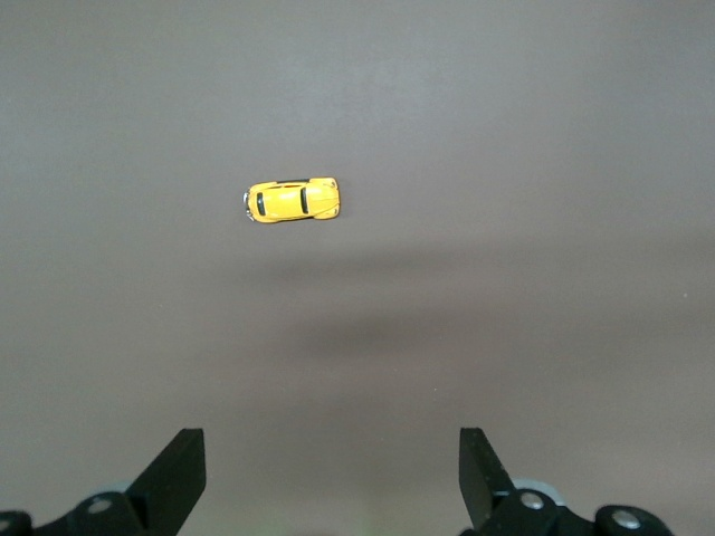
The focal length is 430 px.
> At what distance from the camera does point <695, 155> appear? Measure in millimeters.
497 mm
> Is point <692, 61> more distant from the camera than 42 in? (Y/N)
N
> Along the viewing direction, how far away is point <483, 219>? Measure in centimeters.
51.7 cm
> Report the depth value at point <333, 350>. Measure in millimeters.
564 mm
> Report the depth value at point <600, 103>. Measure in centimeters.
48.1 cm
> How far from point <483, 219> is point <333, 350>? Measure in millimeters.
249 mm
